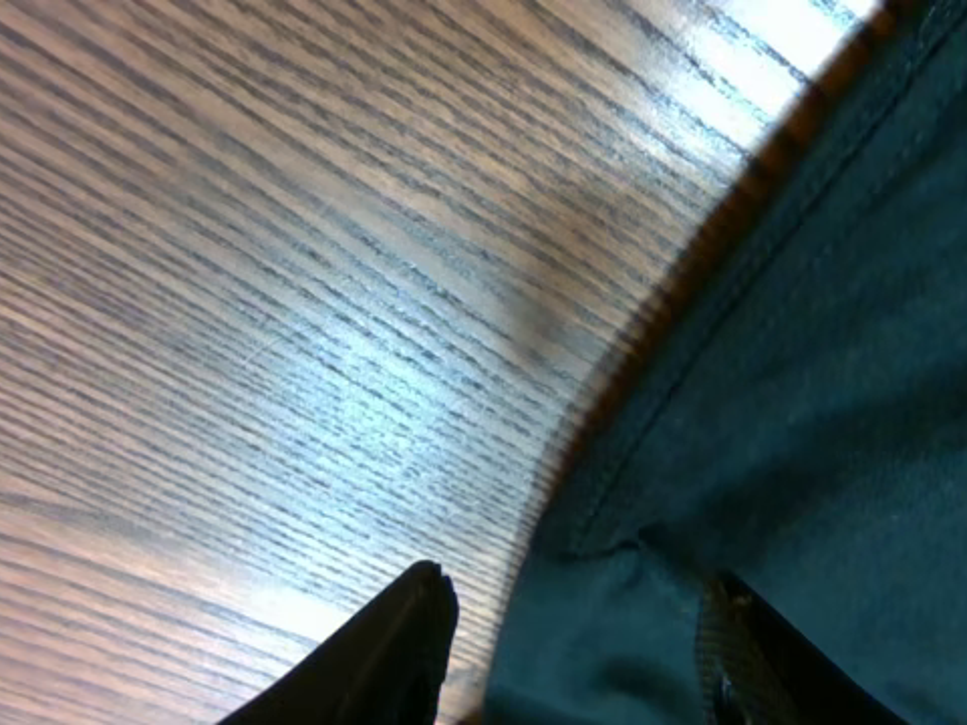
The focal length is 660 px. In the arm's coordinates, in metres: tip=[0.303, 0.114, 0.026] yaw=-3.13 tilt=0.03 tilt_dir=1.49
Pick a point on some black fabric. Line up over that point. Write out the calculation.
Black fabric: pixel (911, 436)
Spot straight below the gripper: (573, 452)
Error right in the picture ≈ 0.064 m
Error up in the picture ≈ 0.004 m
Picture right, in the arm's axes = (cos(yaw), sin(yaw)) = (cos(-3.13), sin(-3.13)) = (-1.000, -0.012)
Picture up, in the arm's axes = (-sin(yaw), cos(yaw)) = (0.012, -1.000)
Move = error right · picture right + error up · picture up = 0.064 · (-1.000, -0.012) + 0.004 · (0.012, -1.000) = (-0.064, -0.005) m
Goal = tip + move = (0.303, 0.114) + (-0.064, -0.005) = (0.239, 0.109) m
Distance to move = √((-0.064)² + (-0.005)²) = 0.064 m
Lined up before moving (within 0.02 m)? 0.064 ≥ 0.02, so no
